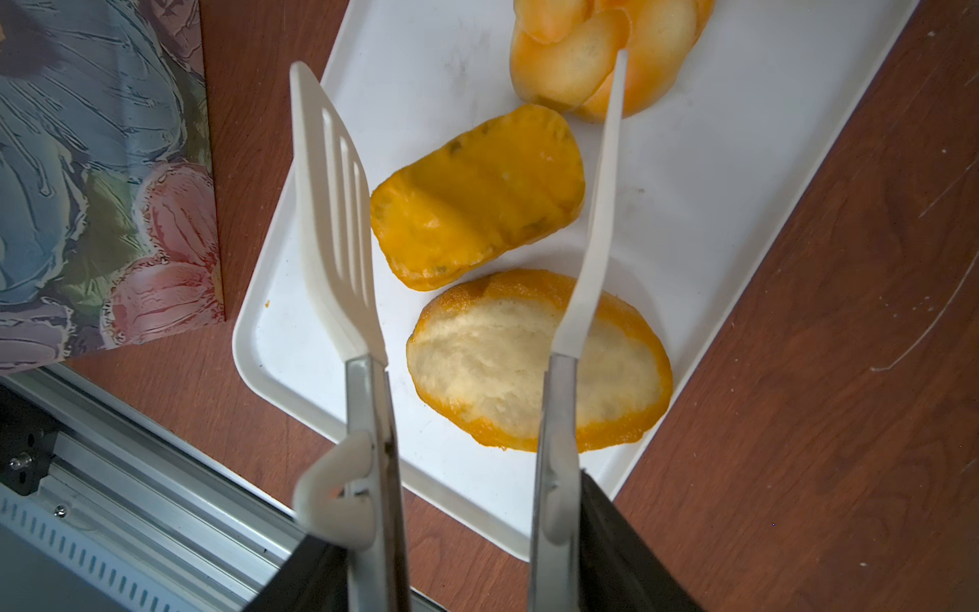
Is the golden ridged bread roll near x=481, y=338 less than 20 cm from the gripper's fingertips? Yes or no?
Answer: yes
